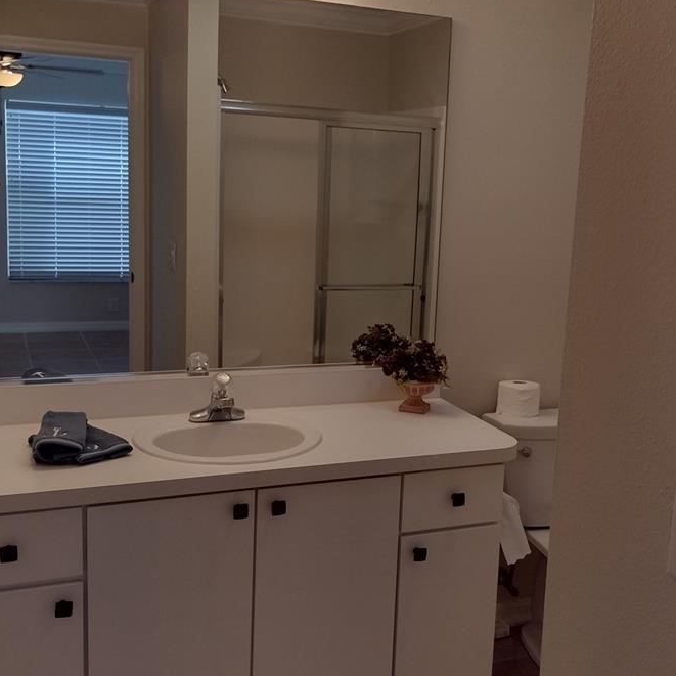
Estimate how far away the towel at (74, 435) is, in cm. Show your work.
Opposite edges: (28, 444), (131, 444)
Actual size ~ 24.6 cm
Size in the image = 131 - 28 = 103 px
Focal length ~ 960 px
Distance = focal length * actual size / size in the image = 960 * 24.6 / 103 = 229.3 cm
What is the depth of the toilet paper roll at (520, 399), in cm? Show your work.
Opposite edges: (496, 399), (540, 399)
Actual size ~ 13.8 cm
Size in the image = 540 - 496 = 44 px
Distance = focal length * actual size / size in the image = 960 * 13.8 / 44 = 301.1 cm
